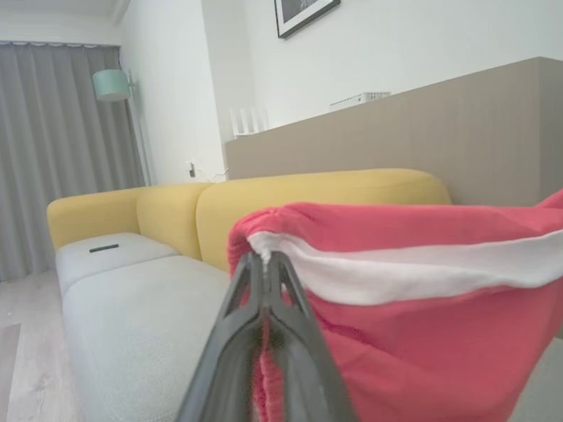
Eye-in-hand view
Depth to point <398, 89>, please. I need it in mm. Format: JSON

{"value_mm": 1356}

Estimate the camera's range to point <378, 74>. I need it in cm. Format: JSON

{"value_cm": 141.4}

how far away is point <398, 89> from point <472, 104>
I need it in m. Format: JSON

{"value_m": 0.511}

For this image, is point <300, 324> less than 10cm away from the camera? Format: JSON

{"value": true}

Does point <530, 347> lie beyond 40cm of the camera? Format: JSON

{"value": false}

